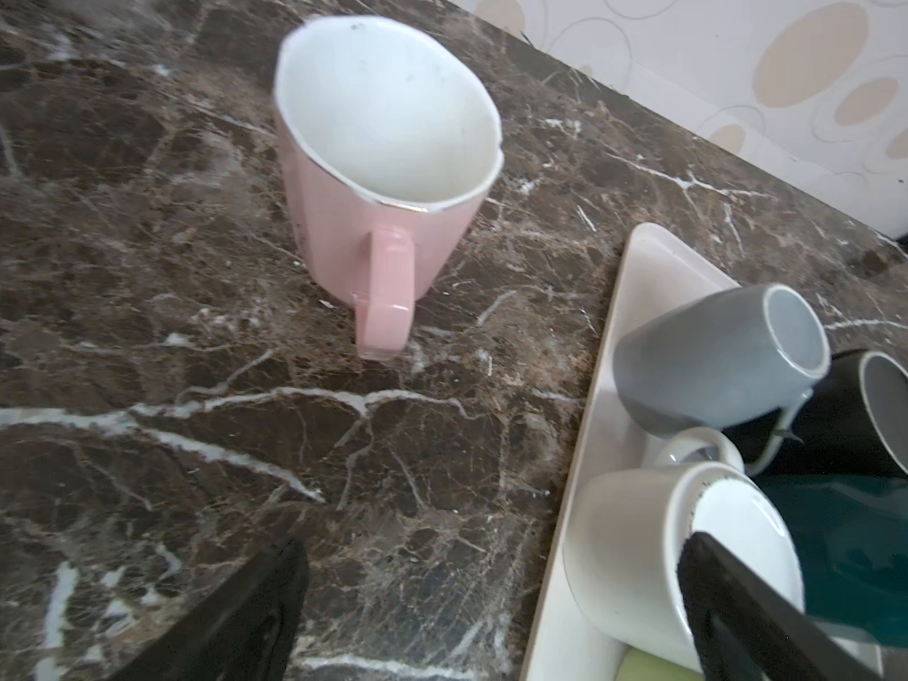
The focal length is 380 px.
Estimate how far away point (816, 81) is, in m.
0.454
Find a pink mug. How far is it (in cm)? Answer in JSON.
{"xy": [387, 117], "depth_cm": 17.9}
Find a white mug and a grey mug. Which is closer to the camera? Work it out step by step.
White mug: pixel (638, 511), depth ≈ 17.9 cm
Grey mug: pixel (729, 359), depth ≈ 21.2 cm
Compare the depths: 17.9 < 21.2
Closer to the camera: white mug
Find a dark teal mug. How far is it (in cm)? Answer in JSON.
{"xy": [896, 568], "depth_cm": 17.5}
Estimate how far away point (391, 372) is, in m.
0.220
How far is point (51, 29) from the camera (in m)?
0.211
